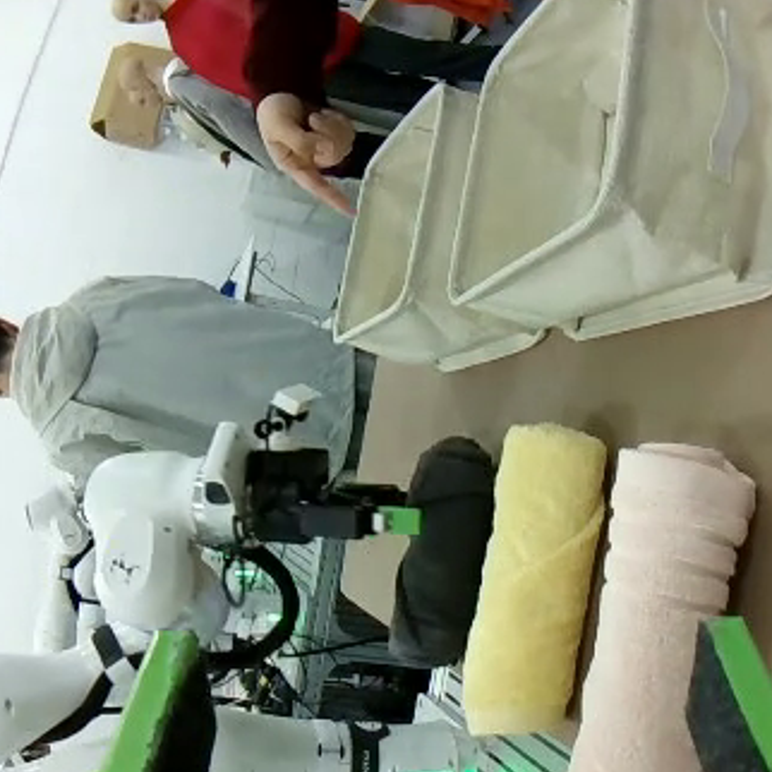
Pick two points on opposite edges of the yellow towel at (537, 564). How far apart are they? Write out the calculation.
Real size ≈ 21.8 cm
Endpoints: (508, 731), (562, 426)
Size in the image = sqrt((562 - 508)^2 + (731 - 426)^2) = 310 px
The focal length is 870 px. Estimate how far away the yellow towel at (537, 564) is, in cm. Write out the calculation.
Depth = focal length * real size / size in the image = 870 * 21.8 / 310 = 61.2 cm
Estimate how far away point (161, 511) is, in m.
0.770
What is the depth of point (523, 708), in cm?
57.8
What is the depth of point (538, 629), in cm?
58.6
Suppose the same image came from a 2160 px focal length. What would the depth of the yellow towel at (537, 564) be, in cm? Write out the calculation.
Depth = focal length * real size / size in the image = 2160 * 21.8 / 310 = 151.9 cm
